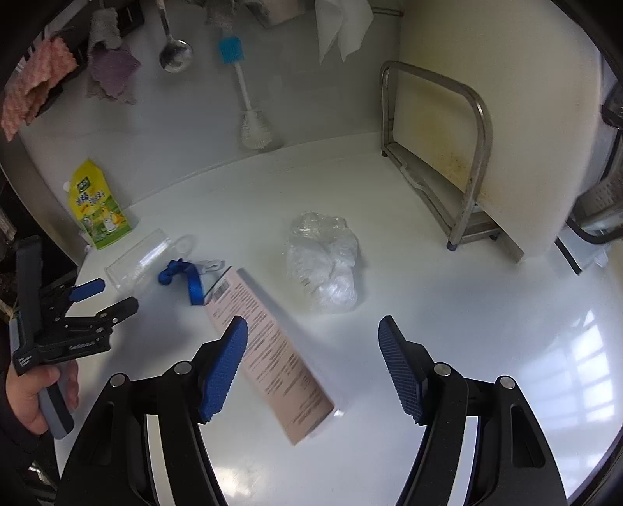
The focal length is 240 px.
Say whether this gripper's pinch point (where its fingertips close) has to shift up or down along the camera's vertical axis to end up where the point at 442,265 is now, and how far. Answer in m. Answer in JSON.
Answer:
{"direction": "up", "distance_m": 0.037}

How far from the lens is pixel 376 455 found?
13.6 cm

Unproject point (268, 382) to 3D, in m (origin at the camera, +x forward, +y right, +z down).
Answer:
(0.175, -0.036, 0.095)

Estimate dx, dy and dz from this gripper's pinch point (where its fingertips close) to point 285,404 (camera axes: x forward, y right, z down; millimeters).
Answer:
(27, -22, 67)

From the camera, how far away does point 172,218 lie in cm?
35.7

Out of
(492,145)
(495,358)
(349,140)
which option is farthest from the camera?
(349,140)

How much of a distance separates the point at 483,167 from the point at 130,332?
42.1 centimetres

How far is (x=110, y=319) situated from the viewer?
160 mm

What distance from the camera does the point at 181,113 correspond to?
263mm

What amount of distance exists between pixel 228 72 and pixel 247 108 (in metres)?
0.066

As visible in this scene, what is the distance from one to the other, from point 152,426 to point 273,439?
136 millimetres

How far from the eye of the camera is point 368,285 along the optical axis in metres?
0.227

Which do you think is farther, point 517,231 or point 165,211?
point 165,211

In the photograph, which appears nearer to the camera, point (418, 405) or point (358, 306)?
point (418, 405)

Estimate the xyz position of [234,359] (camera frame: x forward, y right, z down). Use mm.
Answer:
(95, -34, 41)

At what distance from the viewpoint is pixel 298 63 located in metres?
0.239

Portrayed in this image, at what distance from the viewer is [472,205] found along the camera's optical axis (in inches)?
7.11

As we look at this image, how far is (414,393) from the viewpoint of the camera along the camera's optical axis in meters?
0.068

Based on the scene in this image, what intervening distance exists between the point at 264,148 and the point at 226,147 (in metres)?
0.063

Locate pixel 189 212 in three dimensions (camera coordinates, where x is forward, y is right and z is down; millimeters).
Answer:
(355, -207, -88)

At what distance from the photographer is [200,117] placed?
10.98 inches

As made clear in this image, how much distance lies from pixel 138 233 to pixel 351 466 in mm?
473

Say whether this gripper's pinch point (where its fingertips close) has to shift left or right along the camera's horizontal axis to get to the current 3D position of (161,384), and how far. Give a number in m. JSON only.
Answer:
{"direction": "left", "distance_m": 0.053}

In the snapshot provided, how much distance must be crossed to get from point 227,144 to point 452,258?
1.157 ft

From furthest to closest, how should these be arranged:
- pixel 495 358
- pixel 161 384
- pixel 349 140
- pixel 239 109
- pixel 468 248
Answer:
pixel 349 140 > pixel 239 109 > pixel 468 248 > pixel 495 358 > pixel 161 384

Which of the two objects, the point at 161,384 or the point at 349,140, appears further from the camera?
the point at 349,140

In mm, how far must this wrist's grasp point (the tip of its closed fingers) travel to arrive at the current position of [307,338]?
82
